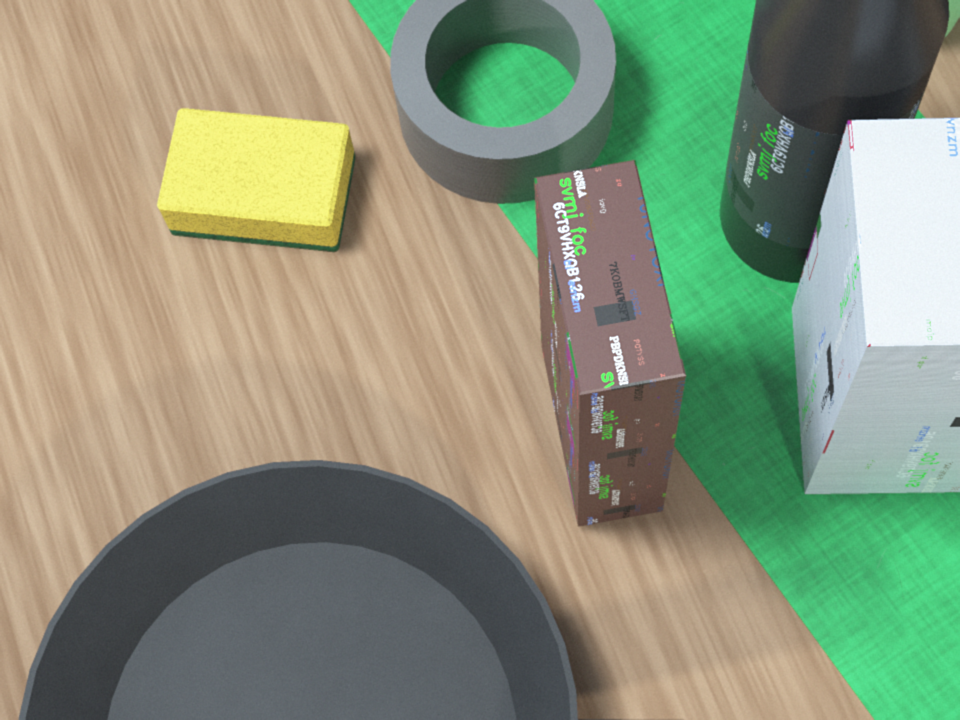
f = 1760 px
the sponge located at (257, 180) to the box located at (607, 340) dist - 10.4 inches
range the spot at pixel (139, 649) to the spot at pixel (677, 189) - 13.5 inches
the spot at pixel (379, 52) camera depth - 36.2 inches
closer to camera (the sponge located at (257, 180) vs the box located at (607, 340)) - the box
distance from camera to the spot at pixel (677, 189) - 34.7 inches
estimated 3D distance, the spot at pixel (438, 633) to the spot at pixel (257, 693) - 3.4 inches
